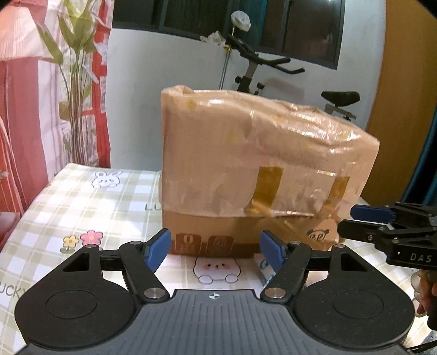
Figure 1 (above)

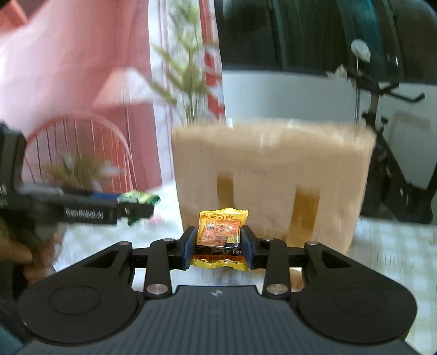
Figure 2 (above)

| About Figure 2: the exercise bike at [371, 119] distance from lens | 95 centimetres |
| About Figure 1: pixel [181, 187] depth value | 23 centimetres |
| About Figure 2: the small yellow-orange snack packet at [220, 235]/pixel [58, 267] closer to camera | the small yellow-orange snack packet at [220, 235] |
